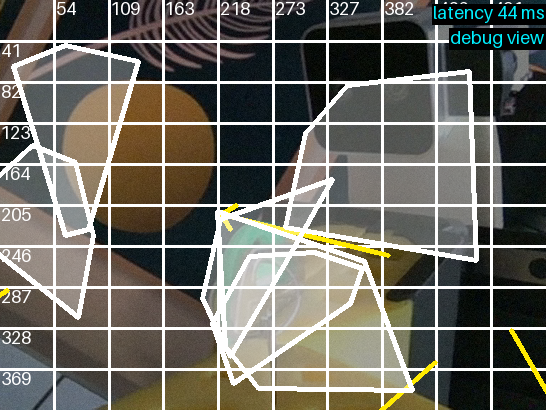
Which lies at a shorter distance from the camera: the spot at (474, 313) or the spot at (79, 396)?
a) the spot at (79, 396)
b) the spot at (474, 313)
b
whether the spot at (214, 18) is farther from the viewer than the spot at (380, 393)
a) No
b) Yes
b
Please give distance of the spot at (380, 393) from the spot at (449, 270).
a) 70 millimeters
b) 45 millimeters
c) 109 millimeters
a
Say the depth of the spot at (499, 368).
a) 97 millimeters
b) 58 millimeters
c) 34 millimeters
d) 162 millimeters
d
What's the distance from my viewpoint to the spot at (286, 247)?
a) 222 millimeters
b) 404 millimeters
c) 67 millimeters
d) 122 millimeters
d
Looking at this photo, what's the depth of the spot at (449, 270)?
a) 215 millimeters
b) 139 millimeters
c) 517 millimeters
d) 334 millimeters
b
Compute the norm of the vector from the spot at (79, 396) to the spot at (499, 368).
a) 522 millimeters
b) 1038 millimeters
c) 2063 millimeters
a
